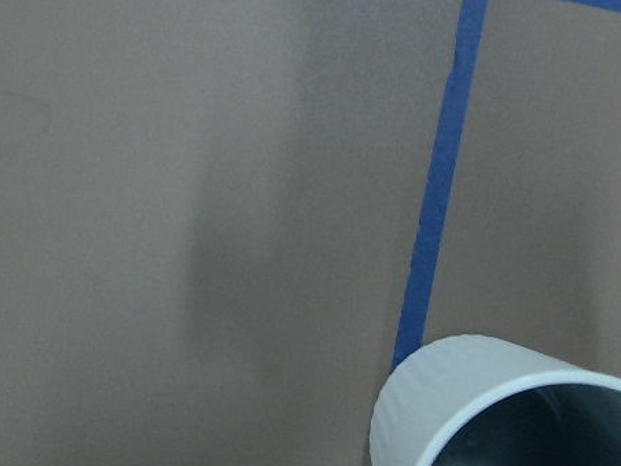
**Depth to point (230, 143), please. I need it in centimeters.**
Roughly 25.0 centimeters.

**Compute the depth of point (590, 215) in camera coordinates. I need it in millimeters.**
I'd estimate 248 millimeters.

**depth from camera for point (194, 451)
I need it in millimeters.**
Roughly 245 millimeters from the viewpoint.

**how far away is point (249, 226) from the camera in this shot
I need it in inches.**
The camera is 9.8 inches from point (249, 226).

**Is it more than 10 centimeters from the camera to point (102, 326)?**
Yep.

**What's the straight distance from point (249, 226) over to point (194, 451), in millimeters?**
87 millimeters

